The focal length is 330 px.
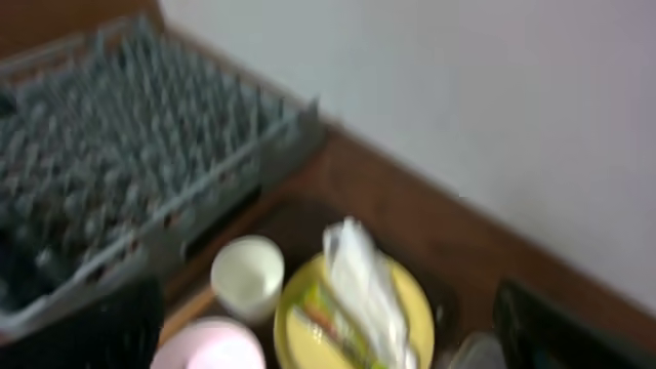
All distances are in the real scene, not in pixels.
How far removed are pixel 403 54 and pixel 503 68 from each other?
0.137 metres

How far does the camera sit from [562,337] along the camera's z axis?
68 mm

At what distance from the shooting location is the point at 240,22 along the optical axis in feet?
2.209

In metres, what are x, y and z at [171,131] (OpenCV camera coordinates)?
(-0.287, -0.096, 0.619)

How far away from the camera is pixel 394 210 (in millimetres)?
536

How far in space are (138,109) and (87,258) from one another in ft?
1.096

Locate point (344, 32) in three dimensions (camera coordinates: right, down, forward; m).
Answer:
(0.031, -0.236, 0.519)

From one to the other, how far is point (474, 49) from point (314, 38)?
0.273 m

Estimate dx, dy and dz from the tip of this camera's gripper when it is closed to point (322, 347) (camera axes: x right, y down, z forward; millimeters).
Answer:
(-3, 159, 295)

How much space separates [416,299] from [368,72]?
345 millimetres

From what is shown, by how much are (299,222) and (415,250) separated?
17.7cm

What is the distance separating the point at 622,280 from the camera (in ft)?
1.411

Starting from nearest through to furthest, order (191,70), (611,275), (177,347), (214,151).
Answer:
(177,347) < (611,275) < (214,151) < (191,70)

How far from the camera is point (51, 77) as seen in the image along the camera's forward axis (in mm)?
635

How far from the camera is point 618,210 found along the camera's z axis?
389mm

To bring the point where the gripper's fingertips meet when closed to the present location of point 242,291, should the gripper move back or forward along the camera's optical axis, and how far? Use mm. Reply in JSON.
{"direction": "forward", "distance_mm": 301}

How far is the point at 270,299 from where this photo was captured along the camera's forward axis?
351 millimetres

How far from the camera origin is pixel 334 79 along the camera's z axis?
58.4 cm

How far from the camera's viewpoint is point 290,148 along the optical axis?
1.788 feet

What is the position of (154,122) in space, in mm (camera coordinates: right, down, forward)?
(-327, -116, 634)

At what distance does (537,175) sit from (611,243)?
120 millimetres

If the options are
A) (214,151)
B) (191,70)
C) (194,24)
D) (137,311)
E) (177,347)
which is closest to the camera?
(137,311)

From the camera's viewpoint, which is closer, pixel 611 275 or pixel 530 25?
pixel 530 25

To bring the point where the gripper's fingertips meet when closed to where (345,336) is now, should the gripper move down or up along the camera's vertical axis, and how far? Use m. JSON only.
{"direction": "down", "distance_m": 0.149}

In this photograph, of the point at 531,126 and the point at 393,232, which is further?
the point at 393,232

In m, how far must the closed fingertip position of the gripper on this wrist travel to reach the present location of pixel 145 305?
0.048

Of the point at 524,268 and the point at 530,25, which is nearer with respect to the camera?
the point at 530,25
